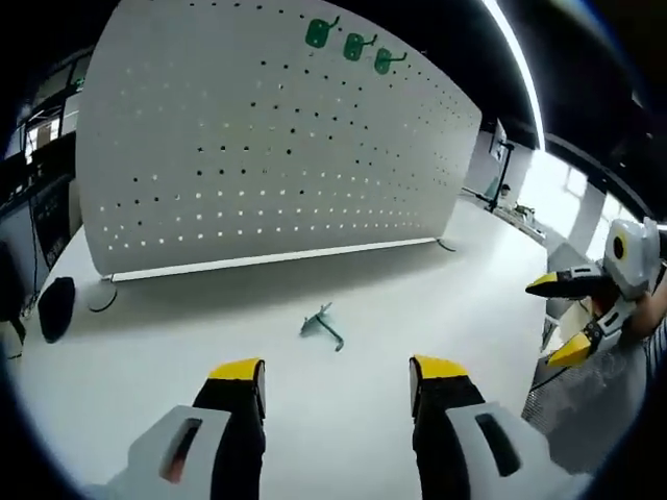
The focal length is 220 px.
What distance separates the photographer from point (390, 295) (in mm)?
297

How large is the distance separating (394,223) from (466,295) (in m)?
0.190

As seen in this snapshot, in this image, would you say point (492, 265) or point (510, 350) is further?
point (492, 265)

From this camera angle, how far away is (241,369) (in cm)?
9.0

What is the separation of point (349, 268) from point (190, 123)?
0.288 meters

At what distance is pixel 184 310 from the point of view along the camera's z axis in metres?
0.191

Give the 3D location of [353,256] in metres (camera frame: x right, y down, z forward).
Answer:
(0.031, 0.000, 0.366)

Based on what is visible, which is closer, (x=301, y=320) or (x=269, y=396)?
(x=269, y=396)

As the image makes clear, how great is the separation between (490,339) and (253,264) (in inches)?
14.12

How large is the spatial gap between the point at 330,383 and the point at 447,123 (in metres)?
0.461

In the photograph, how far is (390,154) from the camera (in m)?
0.310

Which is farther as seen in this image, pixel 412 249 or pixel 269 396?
pixel 412 249

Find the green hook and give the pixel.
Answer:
(323,326)

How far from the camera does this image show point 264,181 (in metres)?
0.239

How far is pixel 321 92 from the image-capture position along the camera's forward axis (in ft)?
0.679

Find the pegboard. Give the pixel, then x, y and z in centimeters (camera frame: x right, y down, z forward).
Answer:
(271, 146), at (-7.2, -12.4, 21.9)

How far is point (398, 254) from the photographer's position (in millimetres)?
413

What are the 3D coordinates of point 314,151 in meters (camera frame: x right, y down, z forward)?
(-0.026, -0.130, 0.250)

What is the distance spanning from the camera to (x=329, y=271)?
1.040 ft
